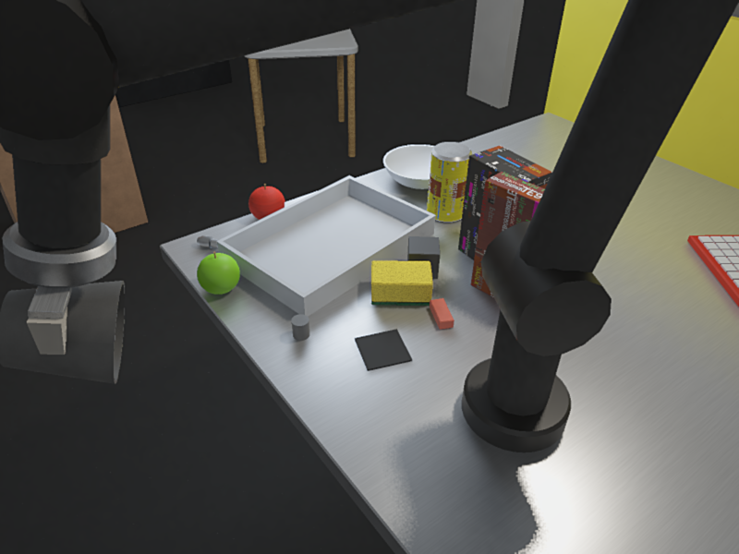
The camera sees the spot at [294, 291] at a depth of 0.807 m.
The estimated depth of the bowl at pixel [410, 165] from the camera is 1.163 m.
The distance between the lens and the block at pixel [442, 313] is 0.808 m.
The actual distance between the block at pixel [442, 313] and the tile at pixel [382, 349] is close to 0.101 m.
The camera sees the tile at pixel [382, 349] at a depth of 0.768 m.
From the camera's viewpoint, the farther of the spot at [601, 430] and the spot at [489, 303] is the spot at [489, 303].
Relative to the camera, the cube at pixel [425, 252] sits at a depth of 0.867 m.
